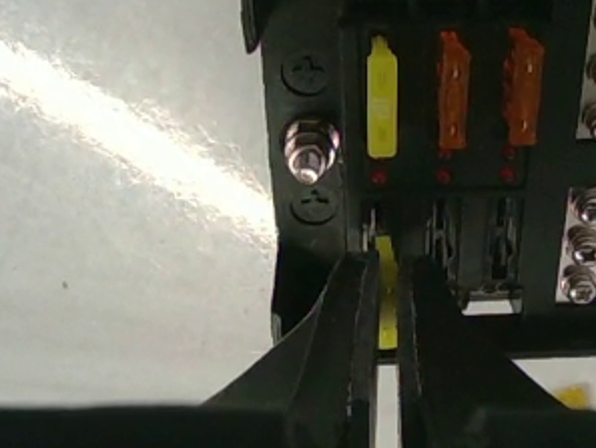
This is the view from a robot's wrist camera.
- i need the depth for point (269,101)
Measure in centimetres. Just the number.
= 15.7
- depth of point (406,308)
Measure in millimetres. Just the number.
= 111
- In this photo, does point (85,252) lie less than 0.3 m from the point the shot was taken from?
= yes
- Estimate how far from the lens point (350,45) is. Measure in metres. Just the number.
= 0.136
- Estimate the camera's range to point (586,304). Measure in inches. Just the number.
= 6.5
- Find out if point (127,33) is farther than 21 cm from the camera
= no
